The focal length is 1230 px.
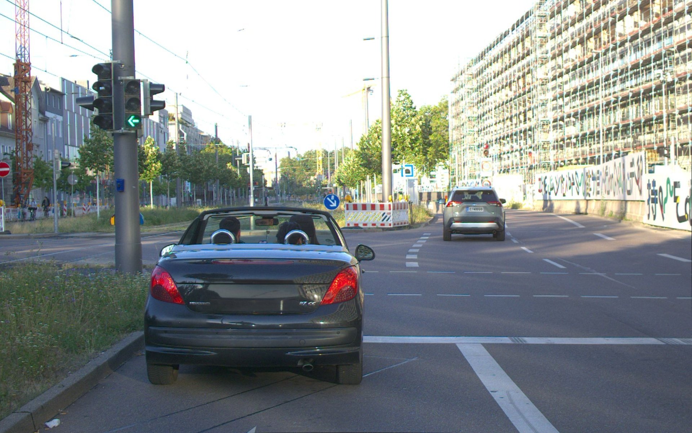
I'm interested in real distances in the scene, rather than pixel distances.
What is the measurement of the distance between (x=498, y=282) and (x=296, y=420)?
1234cm

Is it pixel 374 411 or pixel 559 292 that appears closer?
pixel 374 411

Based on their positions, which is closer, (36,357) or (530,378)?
(36,357)

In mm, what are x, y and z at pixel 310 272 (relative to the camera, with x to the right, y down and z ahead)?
(-244, 441, 9137)

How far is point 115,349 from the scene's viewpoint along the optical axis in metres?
10.8

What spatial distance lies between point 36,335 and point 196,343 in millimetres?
2021

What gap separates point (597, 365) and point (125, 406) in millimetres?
4371

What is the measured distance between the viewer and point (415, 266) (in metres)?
24.4

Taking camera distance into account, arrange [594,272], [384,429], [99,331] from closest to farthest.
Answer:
[384,429]
[99,331]
[594,272]

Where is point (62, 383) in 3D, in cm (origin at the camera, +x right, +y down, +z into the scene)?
(-209, 126, 916)

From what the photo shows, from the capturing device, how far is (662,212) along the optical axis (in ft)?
160

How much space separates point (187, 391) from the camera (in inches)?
368

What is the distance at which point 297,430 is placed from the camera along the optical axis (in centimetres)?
783

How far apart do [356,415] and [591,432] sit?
157 cm

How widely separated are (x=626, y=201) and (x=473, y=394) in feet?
180

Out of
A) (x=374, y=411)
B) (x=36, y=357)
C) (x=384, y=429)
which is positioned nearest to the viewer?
(x=384, y=429)

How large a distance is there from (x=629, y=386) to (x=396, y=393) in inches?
75.8

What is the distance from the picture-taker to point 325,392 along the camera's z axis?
30.8ft

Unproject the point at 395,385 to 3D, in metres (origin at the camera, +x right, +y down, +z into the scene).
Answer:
(0.41, 1.35, 9.71)

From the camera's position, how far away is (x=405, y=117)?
53.0 metres

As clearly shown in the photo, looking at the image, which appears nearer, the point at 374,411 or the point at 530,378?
the point at 374,411

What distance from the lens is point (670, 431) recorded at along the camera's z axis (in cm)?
798

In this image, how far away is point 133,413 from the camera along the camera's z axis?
8467mm
